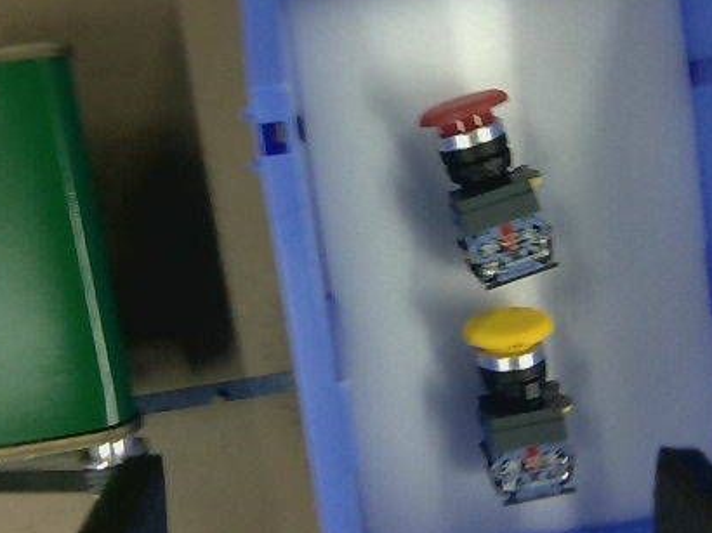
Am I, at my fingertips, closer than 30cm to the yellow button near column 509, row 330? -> Yes.
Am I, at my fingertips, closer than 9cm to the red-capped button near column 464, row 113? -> No.
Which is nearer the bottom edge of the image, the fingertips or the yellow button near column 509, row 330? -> The fingertips.
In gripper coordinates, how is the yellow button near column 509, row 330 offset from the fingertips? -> 5.6cm right; 2.2cm down; 17.8cm forward.
